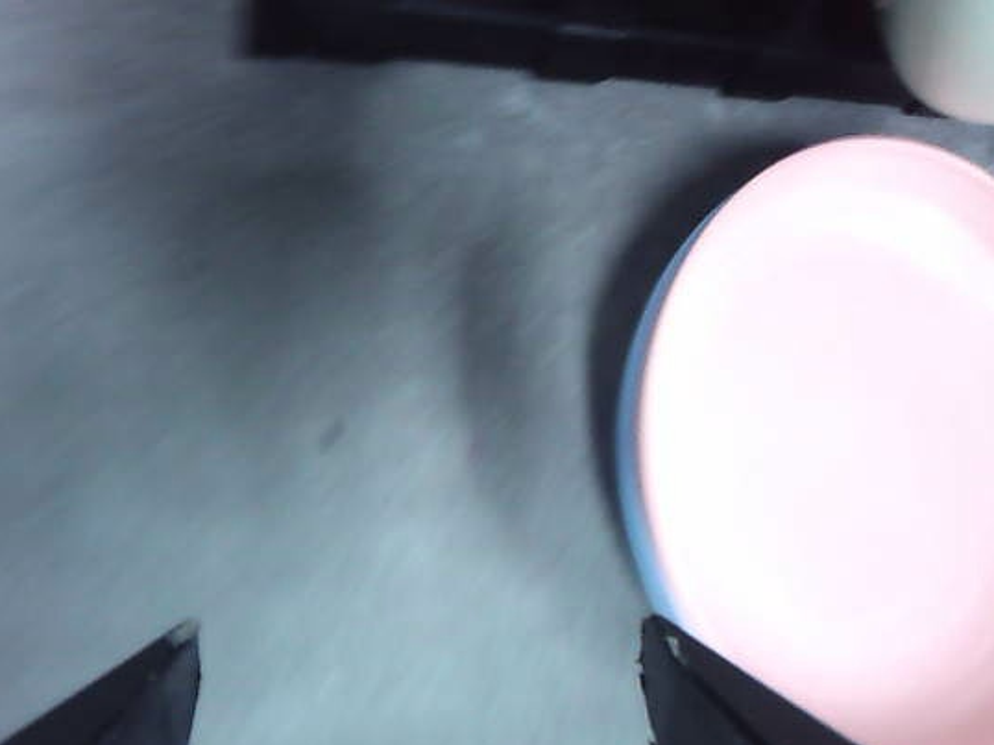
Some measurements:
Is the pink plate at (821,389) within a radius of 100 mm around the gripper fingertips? no
